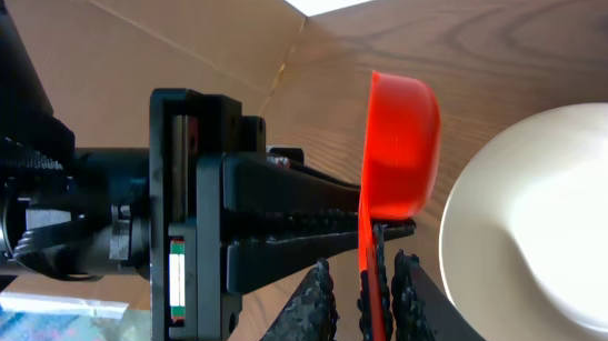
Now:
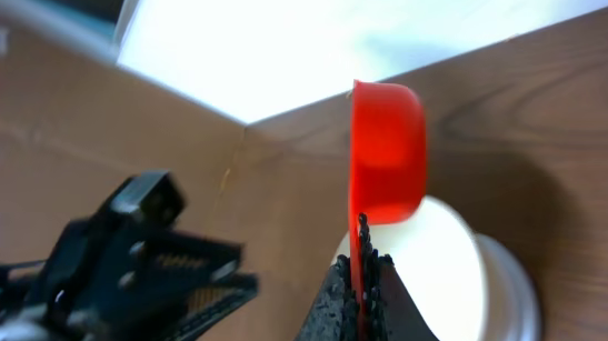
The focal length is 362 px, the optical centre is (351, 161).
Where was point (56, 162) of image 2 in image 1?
[101, 28]
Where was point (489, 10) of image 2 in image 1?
out of view
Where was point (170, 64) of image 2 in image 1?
out of view
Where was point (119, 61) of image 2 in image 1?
out of view
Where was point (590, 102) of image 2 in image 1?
out of view
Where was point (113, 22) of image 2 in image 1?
out of view
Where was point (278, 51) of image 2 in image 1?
out of view
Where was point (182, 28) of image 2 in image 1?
out of view
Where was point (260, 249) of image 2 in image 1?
[318, 156]
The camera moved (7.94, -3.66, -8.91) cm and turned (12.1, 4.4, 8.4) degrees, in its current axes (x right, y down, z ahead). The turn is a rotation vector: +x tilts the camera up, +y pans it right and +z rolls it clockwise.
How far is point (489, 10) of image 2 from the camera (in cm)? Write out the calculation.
Match in image 1: out of view, so can't triangulate
Depth by eye: about 39.3 cm
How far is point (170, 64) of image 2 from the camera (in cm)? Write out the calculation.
Match in image 1: out of view, so can't triangulate
Depth by eye: about 76.7 cm
